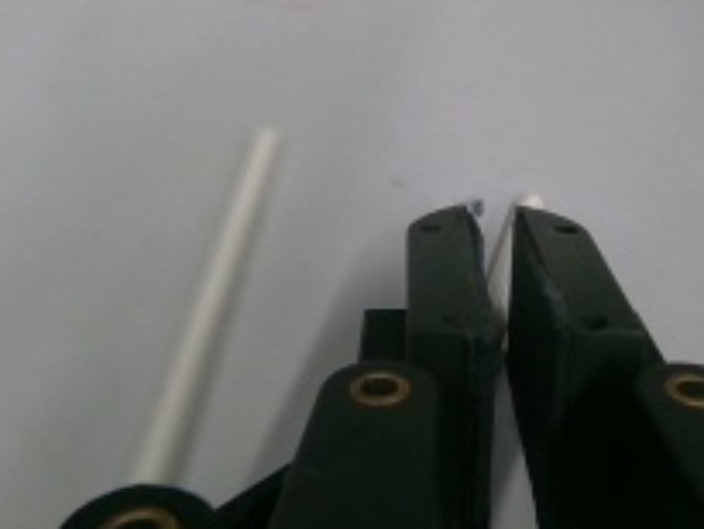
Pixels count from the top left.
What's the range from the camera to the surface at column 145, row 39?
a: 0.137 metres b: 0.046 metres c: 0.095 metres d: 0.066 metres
a
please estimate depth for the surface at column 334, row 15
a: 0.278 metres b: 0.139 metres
b
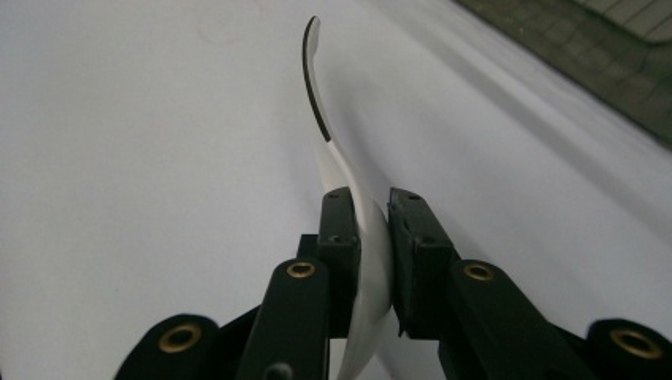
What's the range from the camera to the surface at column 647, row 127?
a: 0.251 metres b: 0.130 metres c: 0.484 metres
b
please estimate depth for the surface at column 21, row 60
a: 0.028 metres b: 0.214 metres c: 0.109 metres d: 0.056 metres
b
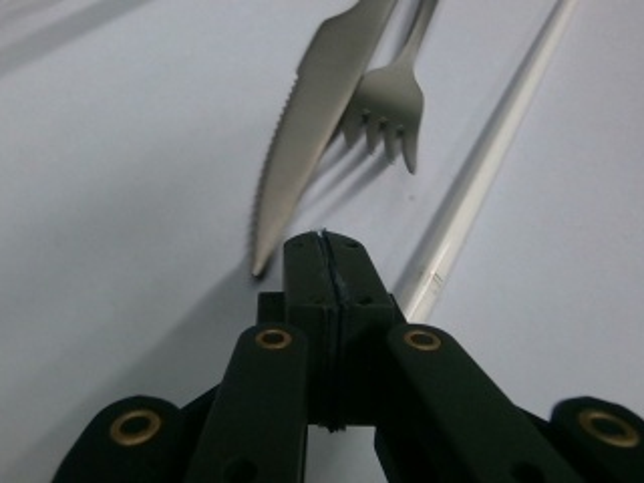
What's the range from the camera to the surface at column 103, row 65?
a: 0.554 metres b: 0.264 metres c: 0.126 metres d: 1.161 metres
c
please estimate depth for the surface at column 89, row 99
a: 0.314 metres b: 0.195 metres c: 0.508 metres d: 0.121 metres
d
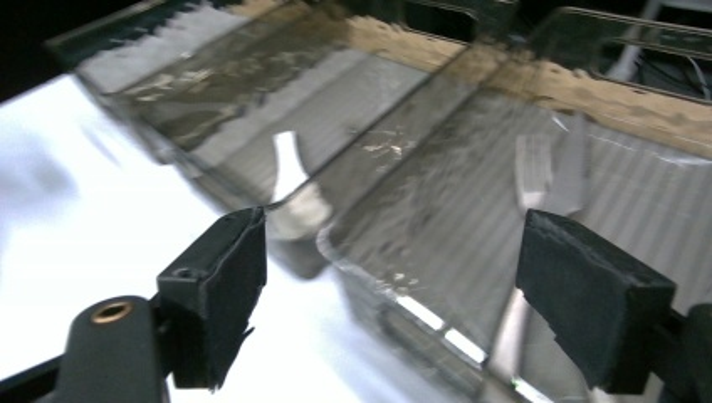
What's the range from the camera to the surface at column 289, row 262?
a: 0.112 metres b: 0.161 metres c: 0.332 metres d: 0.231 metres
d
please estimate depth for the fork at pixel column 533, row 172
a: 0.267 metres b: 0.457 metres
a
